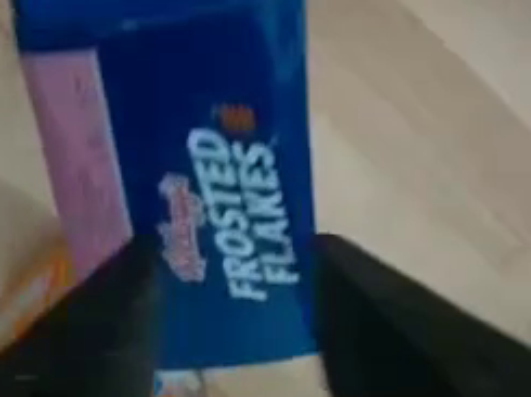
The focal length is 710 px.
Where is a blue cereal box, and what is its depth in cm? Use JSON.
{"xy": [157, 3], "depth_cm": 10.1}
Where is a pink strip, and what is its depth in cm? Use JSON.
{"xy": [61, 77], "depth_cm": 10.5}
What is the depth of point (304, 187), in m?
0.113
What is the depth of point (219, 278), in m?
0.119
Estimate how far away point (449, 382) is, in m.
0.064
